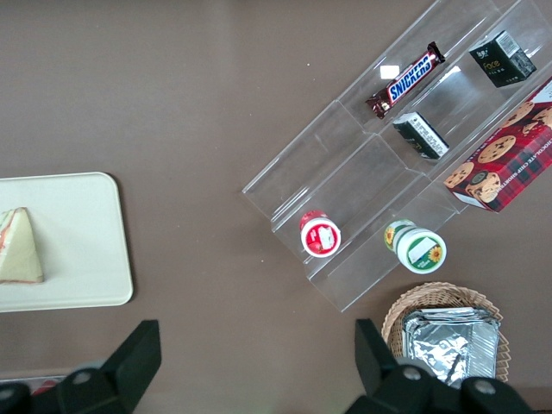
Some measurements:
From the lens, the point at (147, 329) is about 0.13m away.
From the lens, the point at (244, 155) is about 0.61m away.
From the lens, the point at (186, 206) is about 0.63m away.
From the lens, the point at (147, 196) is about 0.62m away.
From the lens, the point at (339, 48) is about 0.57m away.
